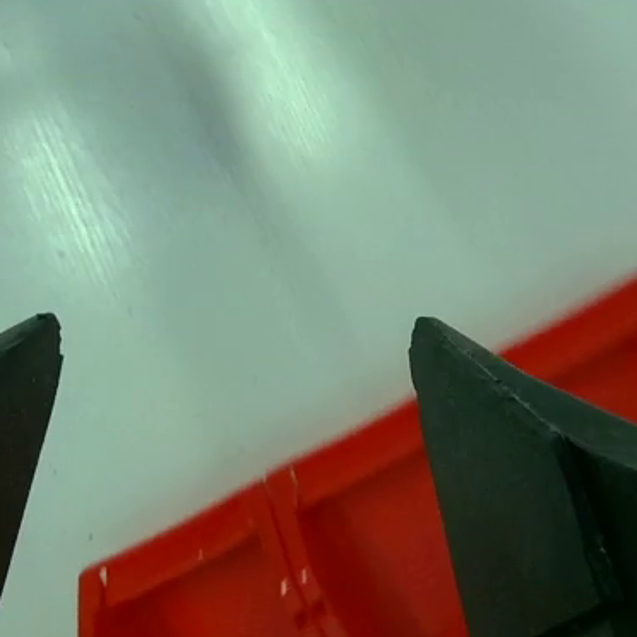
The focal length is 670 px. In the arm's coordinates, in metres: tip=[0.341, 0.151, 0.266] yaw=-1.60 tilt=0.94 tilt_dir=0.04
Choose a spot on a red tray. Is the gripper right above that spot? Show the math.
Red tray: at (321, 564)
Going straight down, the gripper lands at: (290, 307)
Gap right in the picture ≈ 0.019 m
Gap up in the picture ≈ -0.128 m
Picture right, in the arm's axes = (cos(yaw), sin(yaw)) = (cos(-1.60), sin(-1.60)) = (-0.029, -1.000)
Picture up, in the arm's axes = (-sin(yaw), cos(yaw)) = (1.000, -0.029)
Move = gap right × picture right + gap up × picture up = 0.019 × (-0.029, -1.000) + (-0.128) × (1.000, -0.029) = (-0.129, -0.015) m
Goal = tip + move = (0.341, 0.151) + (-0.129, -0.015) = (0.212, 0.136) m
Length of the move = √((-0.129)² + (-0.015)²) = 0.130 m
Lined up (within 0.02 m)? 0.130 ≥ 0.02, so no
